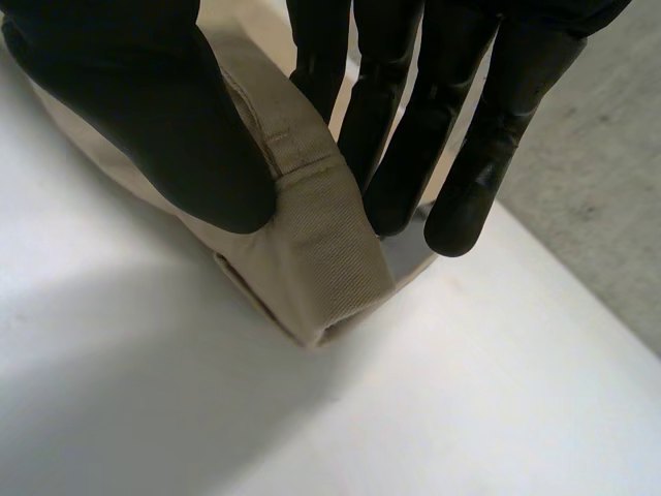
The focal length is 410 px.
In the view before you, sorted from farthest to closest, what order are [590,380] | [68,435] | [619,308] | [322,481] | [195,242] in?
[619,308]
[590,380]
[195,242]
[322,481]
[68,435]

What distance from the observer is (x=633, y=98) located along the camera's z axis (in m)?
0.504

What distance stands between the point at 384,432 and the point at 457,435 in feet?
0.151

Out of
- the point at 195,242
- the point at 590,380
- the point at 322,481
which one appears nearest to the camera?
the point at 322,481

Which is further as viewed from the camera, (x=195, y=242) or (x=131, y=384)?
(x=195, y=242)

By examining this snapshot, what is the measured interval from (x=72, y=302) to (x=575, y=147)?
61.1cm

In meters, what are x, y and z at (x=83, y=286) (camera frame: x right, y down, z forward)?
(-0.082, 0.014, 0.136)

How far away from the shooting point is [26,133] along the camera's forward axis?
0.165 m

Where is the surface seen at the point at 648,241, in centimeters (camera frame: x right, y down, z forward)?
(40.9, -0.4, 51.3)

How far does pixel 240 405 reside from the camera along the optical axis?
0.139 metres

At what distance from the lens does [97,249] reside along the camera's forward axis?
0.147m

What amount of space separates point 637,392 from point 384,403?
0.344 m

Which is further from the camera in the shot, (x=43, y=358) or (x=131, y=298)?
(x=131, y=298)

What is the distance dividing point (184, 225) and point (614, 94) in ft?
1.892

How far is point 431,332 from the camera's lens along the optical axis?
24.1cm

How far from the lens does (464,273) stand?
0.336m

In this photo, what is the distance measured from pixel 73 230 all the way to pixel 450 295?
23.6 cm

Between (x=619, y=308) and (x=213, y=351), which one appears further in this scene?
(x=619, y=308)

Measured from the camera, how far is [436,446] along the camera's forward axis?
0.180m

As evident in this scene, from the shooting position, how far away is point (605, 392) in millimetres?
335

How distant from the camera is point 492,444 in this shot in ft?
0.664

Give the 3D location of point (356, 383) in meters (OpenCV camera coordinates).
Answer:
(0.013, 0.061, 0.178)

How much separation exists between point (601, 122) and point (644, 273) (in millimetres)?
203
